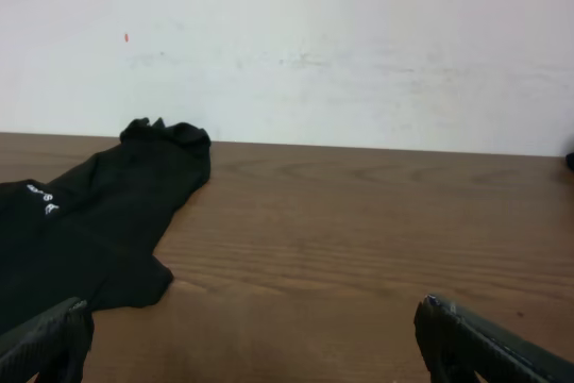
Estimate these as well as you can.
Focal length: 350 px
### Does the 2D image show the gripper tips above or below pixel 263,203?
below

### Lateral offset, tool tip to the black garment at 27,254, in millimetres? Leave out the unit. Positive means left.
+221

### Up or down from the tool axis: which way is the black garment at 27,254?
down

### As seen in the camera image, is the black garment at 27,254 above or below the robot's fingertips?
above

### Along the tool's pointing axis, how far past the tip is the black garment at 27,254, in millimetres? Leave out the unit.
199

